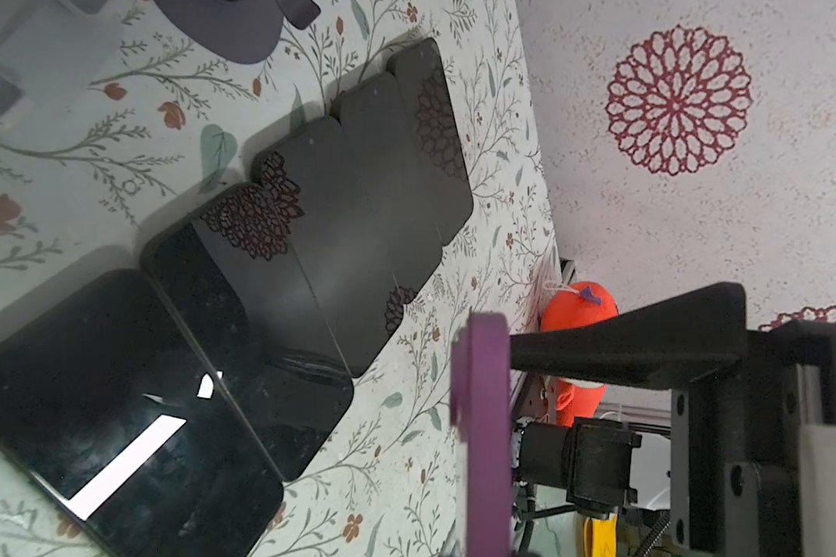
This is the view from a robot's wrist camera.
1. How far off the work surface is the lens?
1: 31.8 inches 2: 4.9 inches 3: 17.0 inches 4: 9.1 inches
4
